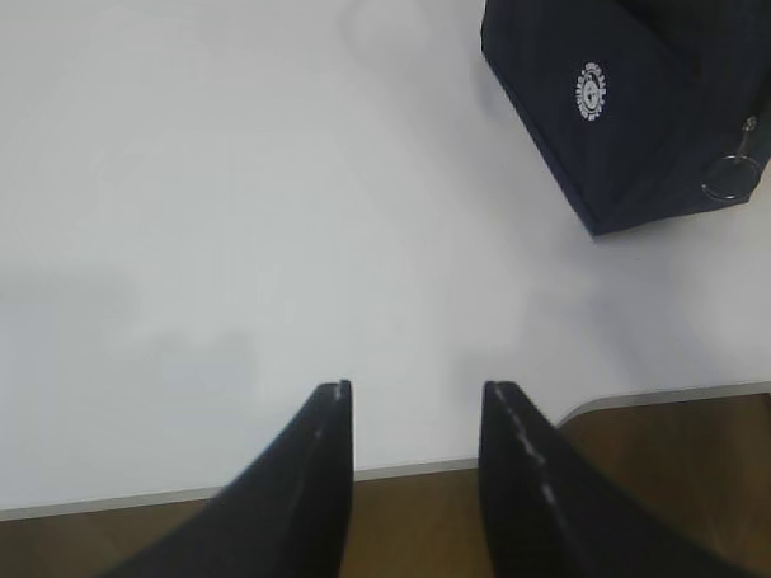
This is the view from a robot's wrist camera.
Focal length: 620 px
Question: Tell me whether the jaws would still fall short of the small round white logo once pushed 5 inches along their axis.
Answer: yes

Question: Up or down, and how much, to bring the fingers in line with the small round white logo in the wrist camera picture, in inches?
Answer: Shift 1.5 inches up to line up.

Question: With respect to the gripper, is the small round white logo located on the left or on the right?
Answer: My answer: right.

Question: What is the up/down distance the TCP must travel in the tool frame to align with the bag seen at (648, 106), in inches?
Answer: 1.4 inches up in the tool frame.

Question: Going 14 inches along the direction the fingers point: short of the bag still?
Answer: no

